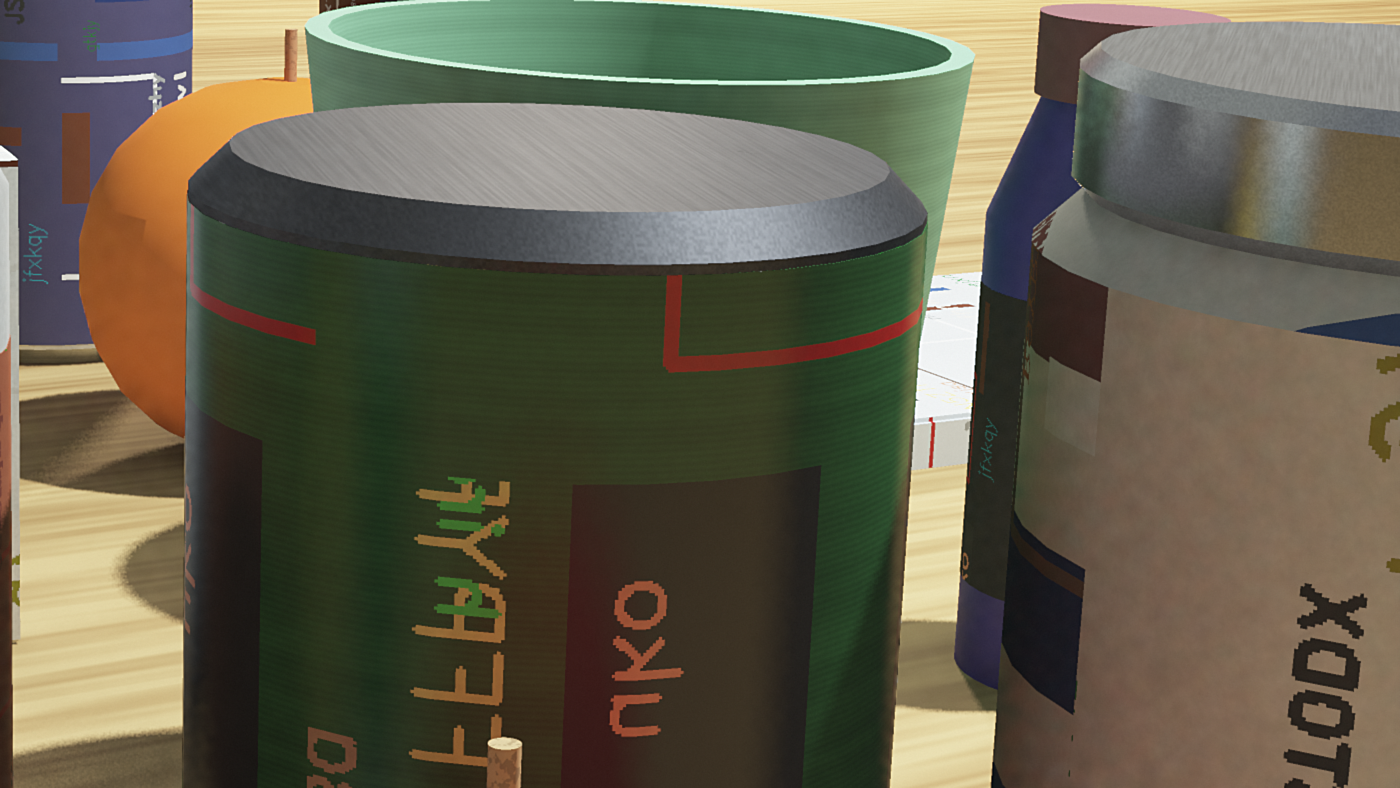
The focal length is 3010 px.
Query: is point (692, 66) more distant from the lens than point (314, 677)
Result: Yes.
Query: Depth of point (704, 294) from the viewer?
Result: 27.1 cm.
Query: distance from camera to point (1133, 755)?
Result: 28.9 cm.
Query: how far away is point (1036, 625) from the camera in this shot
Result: 30.2 cm.
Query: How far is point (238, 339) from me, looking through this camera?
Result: 28.3 cm.
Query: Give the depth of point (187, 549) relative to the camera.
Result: 30.0 cm.
